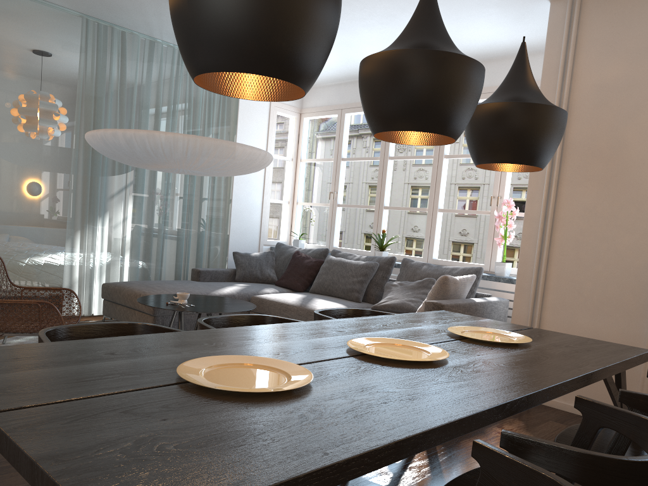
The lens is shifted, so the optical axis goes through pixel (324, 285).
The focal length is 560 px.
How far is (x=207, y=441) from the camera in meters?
1.03

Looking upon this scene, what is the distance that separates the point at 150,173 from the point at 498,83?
3.46 meters

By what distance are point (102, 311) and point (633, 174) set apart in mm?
4633

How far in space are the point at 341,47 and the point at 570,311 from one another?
10.5 ft

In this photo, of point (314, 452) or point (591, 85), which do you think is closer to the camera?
point (314, 452)

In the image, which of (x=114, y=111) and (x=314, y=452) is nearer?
(x=314, y=452)

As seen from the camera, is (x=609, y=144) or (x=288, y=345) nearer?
(x=288, y=345)

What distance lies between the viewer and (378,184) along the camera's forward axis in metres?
6.11

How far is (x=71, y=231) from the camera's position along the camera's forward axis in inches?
202

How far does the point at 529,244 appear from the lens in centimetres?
398

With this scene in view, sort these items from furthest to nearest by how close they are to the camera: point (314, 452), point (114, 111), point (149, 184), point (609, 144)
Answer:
1. point (149, 184)
2. point (114, 111)
3. point (609, 144)
4. point (314, 452)

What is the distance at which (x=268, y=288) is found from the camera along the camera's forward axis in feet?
18.6

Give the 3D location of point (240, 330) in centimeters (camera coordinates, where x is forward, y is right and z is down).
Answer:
(212, -31, 17)

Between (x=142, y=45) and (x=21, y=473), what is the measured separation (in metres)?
5.32

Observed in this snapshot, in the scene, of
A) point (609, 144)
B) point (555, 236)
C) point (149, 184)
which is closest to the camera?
point (609, 144)

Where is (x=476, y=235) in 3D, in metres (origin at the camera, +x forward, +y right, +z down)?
(61.41, 16.70, -5.49)

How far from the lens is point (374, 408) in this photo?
1.31 metres

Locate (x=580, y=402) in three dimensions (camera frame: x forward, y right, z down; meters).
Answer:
(1.62, 0.74, 0.34)

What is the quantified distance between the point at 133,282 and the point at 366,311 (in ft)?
9.68

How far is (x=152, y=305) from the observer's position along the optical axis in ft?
12.4

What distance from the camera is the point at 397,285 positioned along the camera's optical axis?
4927 mm

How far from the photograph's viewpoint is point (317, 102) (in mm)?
6741

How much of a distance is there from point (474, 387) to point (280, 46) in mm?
1030
